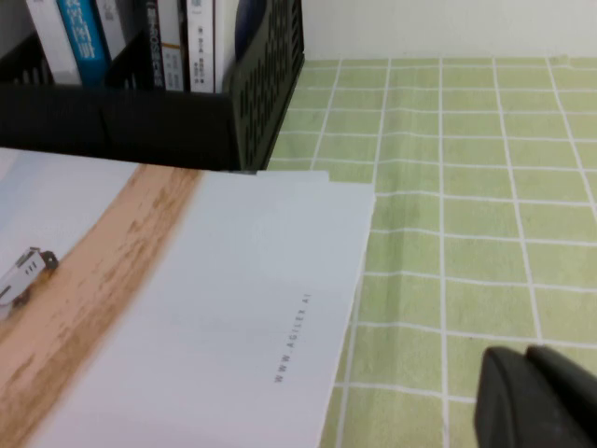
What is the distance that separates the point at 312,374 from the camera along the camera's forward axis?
237 mm

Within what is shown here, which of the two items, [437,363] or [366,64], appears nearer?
[437,363]

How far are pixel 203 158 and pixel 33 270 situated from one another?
0.396 feet

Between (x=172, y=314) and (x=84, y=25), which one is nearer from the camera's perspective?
(x=172, y=314)

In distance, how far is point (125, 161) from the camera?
36.9 centimetres

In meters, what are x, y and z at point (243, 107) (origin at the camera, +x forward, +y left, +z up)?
(0.361, 0.030, 0.079)

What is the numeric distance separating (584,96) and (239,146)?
314 millimetres

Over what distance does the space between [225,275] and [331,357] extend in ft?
0.241

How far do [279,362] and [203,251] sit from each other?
0.278 ft

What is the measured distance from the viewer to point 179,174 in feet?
1.161

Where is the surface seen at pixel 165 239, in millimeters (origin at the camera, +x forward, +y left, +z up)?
(311, 69, -5)

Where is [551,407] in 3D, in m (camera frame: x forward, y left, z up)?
(0.088, -0.040, -0.027)

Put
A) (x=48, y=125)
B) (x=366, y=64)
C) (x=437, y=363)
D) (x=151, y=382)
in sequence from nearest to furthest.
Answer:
(x=151, y=382) → (x=437, y=363) → (x=48, y=125) → (x=366, y=64)

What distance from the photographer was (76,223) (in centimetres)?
32.8

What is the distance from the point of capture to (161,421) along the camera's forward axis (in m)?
0.227

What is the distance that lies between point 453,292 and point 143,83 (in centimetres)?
25.1

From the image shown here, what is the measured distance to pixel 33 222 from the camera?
33.3 centimetres

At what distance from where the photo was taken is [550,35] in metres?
0.528

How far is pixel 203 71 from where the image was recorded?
0.339m

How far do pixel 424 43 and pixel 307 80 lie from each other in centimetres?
12.1

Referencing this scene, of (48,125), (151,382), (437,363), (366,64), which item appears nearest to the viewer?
(151,382)

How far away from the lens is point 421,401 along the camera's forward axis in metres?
0.279
